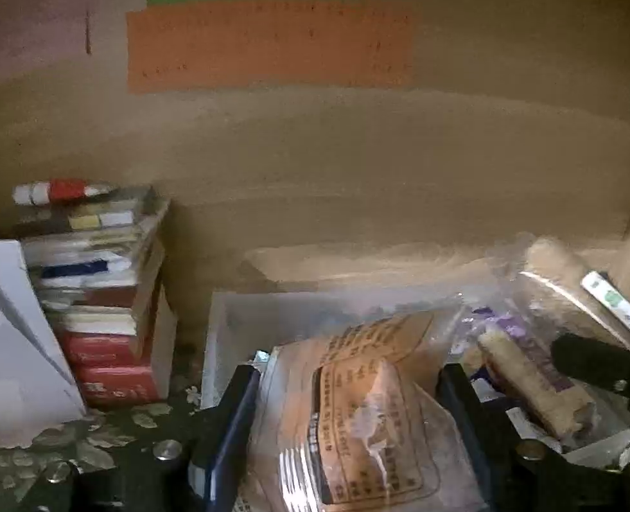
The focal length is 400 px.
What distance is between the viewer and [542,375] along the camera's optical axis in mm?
212

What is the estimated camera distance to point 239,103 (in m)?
0.26

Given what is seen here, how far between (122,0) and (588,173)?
17.24 inches

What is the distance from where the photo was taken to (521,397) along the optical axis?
21.4cm

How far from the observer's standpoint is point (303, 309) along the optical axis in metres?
0.27

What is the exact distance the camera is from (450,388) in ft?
0.31

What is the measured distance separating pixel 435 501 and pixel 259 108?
26.0 centimetres

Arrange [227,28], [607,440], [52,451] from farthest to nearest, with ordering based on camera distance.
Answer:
[227,28] → [52,451] → [607,440]

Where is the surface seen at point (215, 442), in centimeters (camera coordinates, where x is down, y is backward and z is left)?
(4.0, -7.8, 2.2)

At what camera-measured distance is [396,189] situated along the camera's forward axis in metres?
0.32

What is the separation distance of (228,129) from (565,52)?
11.38 inches

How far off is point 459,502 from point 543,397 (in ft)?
0.58

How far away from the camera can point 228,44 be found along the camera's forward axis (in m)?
0.24

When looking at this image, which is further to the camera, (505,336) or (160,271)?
(160,271)

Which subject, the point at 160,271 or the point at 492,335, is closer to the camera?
the point at 492,335

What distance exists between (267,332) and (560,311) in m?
0.19

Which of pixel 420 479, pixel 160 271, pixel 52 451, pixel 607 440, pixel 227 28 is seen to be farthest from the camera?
pixel 160 271

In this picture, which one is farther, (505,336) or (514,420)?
(505,336)

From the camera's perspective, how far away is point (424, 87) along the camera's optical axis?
0.27m

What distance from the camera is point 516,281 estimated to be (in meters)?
0.15

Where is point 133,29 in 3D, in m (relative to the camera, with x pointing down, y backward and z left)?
(-0.154, -0.218, 0.126)

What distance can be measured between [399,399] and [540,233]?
352 mm

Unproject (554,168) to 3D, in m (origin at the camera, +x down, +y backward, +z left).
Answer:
(-0.087, -0.325, -0.227)
